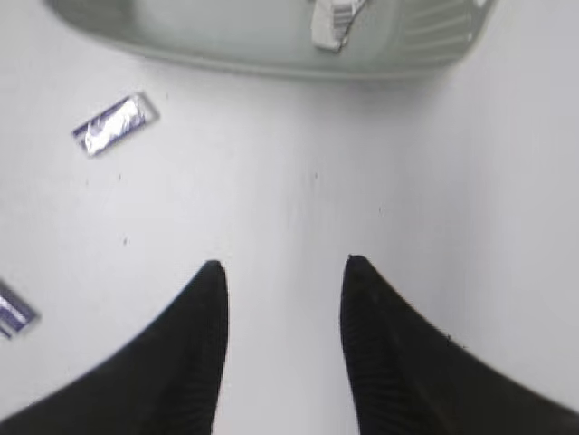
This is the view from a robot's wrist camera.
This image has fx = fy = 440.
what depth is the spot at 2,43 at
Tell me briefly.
Estimated at 10.7 in.

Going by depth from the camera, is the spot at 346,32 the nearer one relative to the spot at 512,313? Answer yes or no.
yes

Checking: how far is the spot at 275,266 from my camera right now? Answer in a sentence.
Its depth is about 12.6 in.

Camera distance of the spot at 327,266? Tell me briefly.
Maybe 12.8 in.

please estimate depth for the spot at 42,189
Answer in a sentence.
I'd estimate 11.5 in.

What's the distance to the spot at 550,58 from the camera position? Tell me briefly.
Estimated at 12.4 in.

